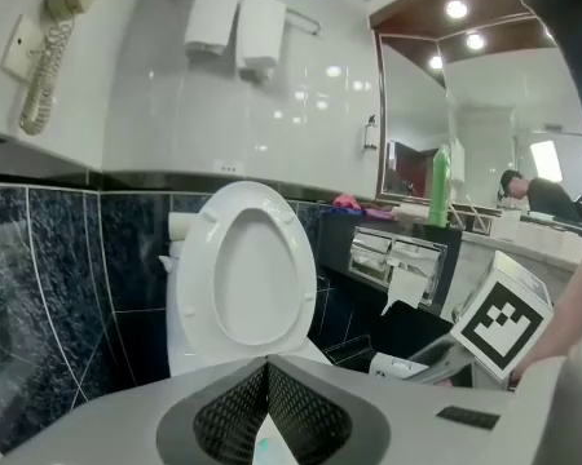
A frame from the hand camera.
From where this photo was taken, how far away is the raised lid at (246, 274)?
A) 23.1 cm
B) 46.2 cm
C) 32.7 cm
D) 65.2 cm
B
If I'm looking through this camera, how far away is the spot at (375, 253)?
A) 126.5 cm
B) 264.3 cm
C) 60.6 cm
C
Please tell me the depth of the spot at (383, 341) as seen from the camera.
A) 479.3 cm
B) 229.1 cm
C) 52.3 cm
D) 109.5 cm
D
Let me know how far beyond the spot at (316, 430) the spot at (387, 288) sits along the viewing direction.
A) 35.4 cm
B) 51.1 cm
B
Please estimate how far the spot at (322, 411) lies from the raised lid at (246, 274).
A) 70.1 cm
B) 42.4 cm
B
How far back from the lens is the spot at (322, 411)?
A) 5.7 cm
B) 11.8 cm
A
Camera distance of the spot at (203, 237)?
A) 37.8 cm
B) 23.2 cm
A
Tell me if the spot at (278, 102) is nearer to the camera than 30 cm.
A) Yes
B) No
B
